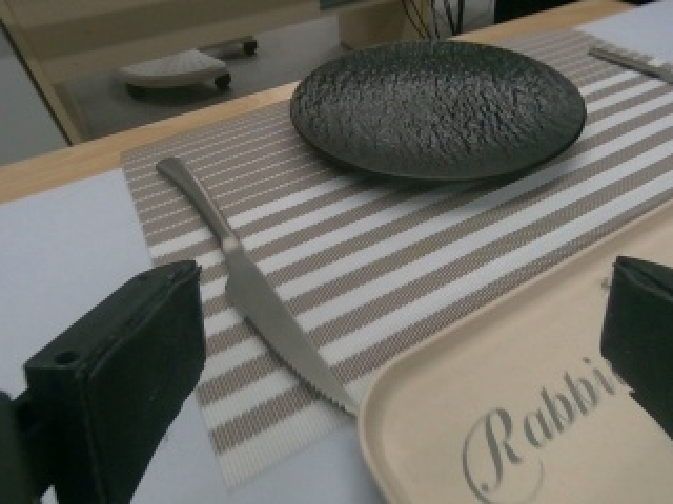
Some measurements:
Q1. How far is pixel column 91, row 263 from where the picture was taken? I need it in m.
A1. Roughly 0.262 metres

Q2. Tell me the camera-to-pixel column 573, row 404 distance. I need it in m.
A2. Roughly 0.178 metres

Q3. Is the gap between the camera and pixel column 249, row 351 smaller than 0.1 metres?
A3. No

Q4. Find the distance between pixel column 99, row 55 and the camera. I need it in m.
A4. Roughly 1.187 metres

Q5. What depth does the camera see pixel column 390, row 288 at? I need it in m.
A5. Roughly 0.230 metres

